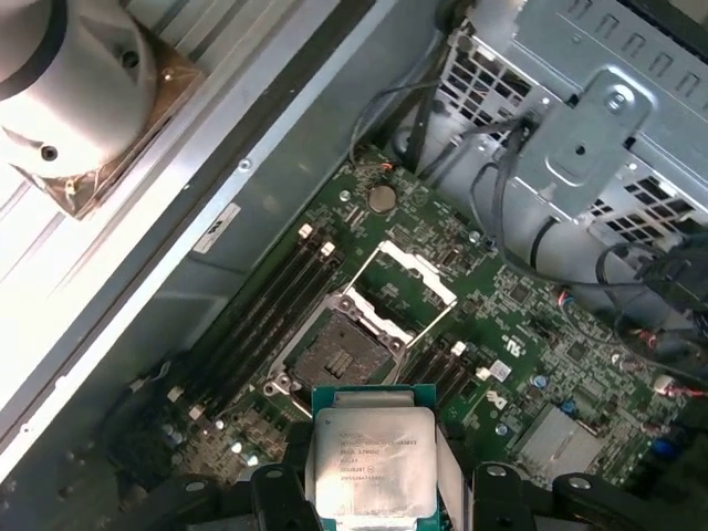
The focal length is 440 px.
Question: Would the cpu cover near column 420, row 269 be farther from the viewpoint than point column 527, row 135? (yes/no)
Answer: Yes.

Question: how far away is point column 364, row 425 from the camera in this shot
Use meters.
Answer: About 0.156 meters.

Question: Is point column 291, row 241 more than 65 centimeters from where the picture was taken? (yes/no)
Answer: No.

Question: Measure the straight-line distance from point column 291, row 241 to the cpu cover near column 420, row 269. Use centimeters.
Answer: About 9.8 centimeters.

